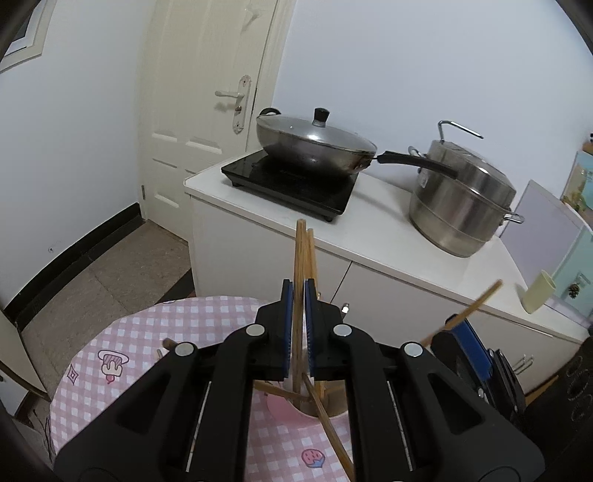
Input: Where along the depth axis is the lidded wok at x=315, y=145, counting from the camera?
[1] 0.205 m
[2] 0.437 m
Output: [2]
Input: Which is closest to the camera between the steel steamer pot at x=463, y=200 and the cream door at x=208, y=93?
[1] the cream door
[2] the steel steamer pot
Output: [2]
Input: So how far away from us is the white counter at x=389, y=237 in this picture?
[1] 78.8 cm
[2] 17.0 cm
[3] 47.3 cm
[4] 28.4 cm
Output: [3]
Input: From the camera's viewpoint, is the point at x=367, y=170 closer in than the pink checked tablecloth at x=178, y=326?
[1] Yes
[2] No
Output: [2]
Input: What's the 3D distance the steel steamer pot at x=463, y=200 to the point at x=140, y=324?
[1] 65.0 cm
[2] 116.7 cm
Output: [1]
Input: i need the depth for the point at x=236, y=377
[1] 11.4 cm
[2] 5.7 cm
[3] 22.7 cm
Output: [2]
